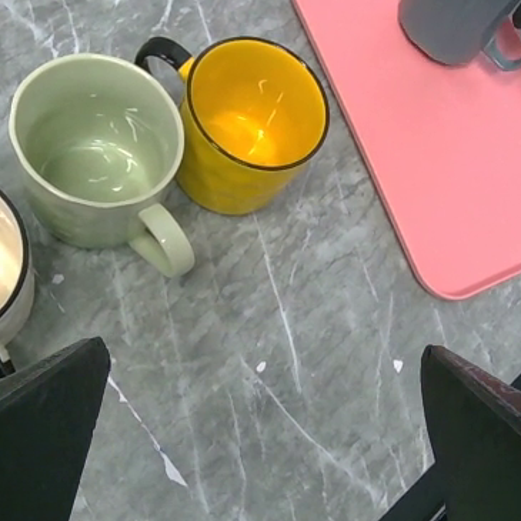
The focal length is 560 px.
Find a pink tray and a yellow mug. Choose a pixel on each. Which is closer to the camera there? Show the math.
Pink tray: pixel (467, 150), depth ≈ 48.9 cm
Yellow mug: pixel (254, 110), depth ≈ 39.4 cm
Depths: 39.4 < 48.9
Closer to the camera: yellow mug
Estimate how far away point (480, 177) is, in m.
0.487
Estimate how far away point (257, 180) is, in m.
0.332
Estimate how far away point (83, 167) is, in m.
0.367
